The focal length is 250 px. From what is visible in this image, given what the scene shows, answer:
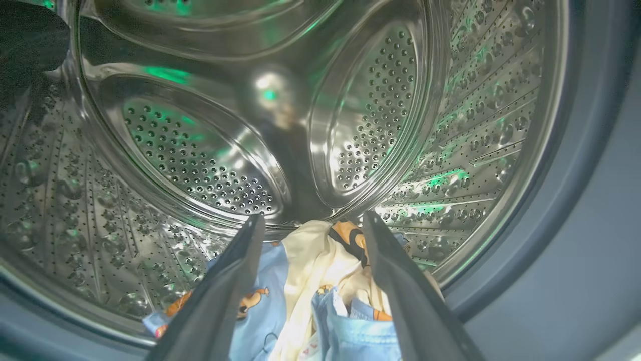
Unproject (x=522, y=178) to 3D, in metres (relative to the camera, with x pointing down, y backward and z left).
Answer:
(0.002, -0.146, -0.124)

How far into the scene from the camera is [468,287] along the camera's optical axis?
0.162 m

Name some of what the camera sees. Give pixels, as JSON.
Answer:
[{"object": "perforated steel drum", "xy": [200, 150]}, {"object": "grey gasket", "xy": [591, 176]}]

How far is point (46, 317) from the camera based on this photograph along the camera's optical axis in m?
0.142

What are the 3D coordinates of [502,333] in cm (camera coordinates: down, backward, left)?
(8.7, -13.0, -10.1)

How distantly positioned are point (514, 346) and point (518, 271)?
39 mm

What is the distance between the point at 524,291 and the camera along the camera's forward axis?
130mm

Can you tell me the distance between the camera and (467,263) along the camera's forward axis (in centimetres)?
17.1

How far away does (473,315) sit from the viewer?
14.9 cm

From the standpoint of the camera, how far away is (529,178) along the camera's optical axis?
0.463 feet

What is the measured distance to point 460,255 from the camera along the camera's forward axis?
18.2cm

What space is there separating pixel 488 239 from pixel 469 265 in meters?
0.023

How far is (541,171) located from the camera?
0.135 metres
